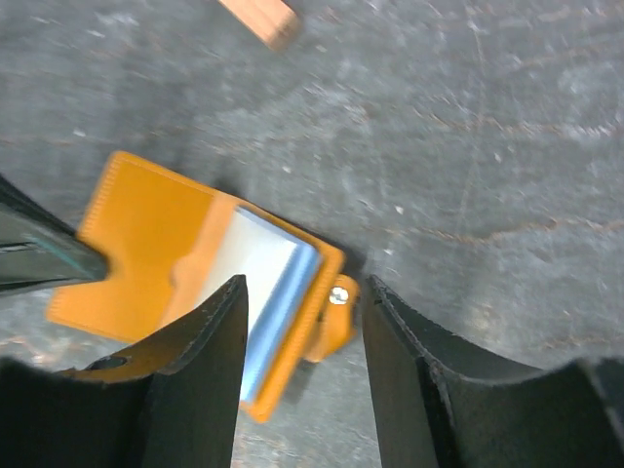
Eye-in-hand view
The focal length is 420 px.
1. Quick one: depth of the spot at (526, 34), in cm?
approximately 21.9 centimetres
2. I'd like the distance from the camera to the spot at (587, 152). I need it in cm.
approximately 20.7 centimetres
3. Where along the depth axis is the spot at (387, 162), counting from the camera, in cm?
approximately 23.7 centimetres
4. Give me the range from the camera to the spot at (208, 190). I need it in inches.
approximately 9.3 inches
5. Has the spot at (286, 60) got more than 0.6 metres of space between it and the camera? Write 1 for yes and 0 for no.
0
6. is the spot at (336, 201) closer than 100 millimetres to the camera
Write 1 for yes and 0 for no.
0
